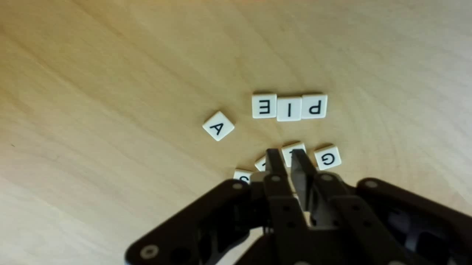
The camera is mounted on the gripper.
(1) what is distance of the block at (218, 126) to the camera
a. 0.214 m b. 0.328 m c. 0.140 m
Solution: a.
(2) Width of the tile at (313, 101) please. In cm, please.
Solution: 1.9 cm
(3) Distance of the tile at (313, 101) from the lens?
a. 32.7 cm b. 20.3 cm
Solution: b.
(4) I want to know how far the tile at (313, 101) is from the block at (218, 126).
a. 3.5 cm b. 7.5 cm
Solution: b.
